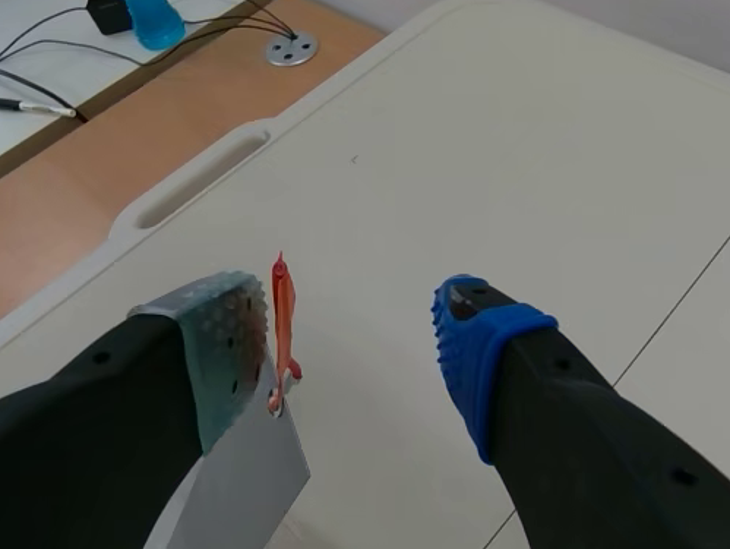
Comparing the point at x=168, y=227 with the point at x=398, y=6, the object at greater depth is the point at x=398, y=6.
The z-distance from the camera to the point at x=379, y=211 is 338 mm.
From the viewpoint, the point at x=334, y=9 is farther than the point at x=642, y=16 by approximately 333 mm.
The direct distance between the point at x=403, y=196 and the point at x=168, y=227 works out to 142 mm.
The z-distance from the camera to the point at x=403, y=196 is 341 mm.
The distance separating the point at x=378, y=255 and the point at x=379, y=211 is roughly 31 mm.
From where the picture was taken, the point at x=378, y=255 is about 321 mm away.
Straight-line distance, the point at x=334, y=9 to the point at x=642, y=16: 471 mm.
